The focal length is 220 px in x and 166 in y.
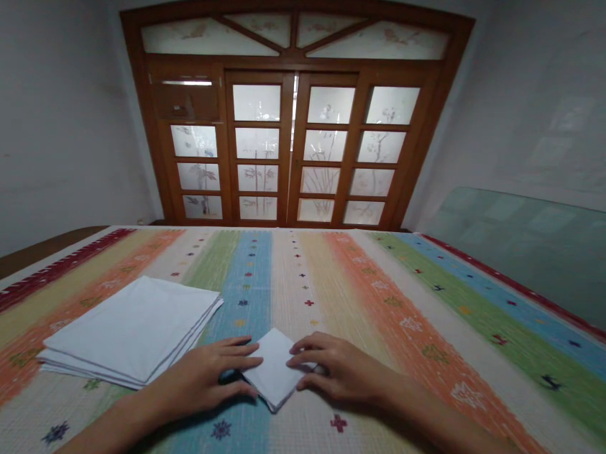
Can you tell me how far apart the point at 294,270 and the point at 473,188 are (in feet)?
7.219

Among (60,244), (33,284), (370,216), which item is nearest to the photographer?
(33,284)

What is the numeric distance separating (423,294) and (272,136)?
2.059 meters

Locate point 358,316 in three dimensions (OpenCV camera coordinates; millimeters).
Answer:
(116, 252, 508)

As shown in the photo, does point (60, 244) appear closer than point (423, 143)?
Yes

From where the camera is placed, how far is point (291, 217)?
261.6cm

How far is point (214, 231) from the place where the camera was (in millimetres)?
892

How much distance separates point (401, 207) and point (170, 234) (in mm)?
2403

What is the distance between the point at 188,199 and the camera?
236.9 centimetres

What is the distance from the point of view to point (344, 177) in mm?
2357

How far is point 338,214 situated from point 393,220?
636 millimetres

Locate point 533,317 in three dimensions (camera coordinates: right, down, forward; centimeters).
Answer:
(51.5, 26.8, 58.2)

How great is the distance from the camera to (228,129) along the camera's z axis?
6.292ft

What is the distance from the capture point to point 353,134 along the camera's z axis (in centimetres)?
209.2

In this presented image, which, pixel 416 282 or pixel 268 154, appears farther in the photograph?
pixel 268 154

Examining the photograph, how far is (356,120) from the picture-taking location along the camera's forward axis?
2.002 m

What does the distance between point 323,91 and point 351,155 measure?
0.767 meters

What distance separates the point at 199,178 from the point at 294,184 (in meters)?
0.992

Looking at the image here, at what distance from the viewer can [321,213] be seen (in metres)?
2.625

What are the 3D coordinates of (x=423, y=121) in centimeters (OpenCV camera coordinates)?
(104.3, -123.2, 202.0)

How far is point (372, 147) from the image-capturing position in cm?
215.8

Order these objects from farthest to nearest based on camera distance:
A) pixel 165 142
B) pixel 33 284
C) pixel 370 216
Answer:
1. pixel 370 216
2. pixel 165 142
3. pixel 33 284

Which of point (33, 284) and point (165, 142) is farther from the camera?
point (165, 142)
